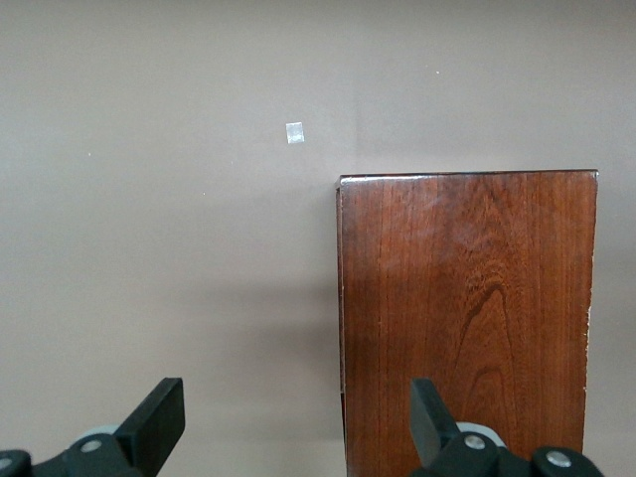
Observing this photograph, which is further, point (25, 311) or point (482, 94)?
point (25, 311)

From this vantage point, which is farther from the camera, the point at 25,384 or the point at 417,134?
the point at 25,384

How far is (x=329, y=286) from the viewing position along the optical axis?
1.985ft

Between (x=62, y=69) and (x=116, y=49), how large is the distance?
0.088m

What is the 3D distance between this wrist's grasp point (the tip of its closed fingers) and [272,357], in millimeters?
475

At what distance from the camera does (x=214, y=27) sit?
55.9 cm

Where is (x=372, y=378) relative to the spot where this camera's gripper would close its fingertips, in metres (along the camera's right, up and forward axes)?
(0.064, -0.080, 0.239)

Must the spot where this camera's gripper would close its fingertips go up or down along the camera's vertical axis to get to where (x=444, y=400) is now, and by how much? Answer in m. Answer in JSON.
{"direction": "down", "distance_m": 0.105}

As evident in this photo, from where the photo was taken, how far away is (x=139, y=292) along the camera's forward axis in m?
0.607

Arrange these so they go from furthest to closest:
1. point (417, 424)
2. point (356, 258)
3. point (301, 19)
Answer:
point (301, 19) → point (356, 258) → point (417, 424)

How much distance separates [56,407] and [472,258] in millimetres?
686

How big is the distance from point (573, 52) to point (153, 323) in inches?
30.03

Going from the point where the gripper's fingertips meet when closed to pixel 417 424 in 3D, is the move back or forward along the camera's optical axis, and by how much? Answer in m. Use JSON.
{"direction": "back", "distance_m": 0.024}

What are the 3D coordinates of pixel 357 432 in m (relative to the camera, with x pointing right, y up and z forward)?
(0.039, -0.203, 0.410)

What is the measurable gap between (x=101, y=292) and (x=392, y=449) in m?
0.488

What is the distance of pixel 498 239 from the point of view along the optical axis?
0.386 metres

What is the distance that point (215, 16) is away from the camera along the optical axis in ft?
1.829

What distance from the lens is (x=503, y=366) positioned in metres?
0.401

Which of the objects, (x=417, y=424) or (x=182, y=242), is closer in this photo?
(x=417, y=424)

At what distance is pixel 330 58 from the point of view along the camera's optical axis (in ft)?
1.853

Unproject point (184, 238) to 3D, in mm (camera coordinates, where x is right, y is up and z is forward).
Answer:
(-212, 6, 597)

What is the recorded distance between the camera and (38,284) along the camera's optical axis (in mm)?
605

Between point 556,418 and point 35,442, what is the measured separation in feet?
2.537

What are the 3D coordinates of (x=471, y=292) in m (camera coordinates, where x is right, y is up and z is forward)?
(0.154, -0.051, 0.392)

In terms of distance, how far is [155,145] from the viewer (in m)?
0.580

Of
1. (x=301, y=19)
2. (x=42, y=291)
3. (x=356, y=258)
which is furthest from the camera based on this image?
(x=42, y=291)

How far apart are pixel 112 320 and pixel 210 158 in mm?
303
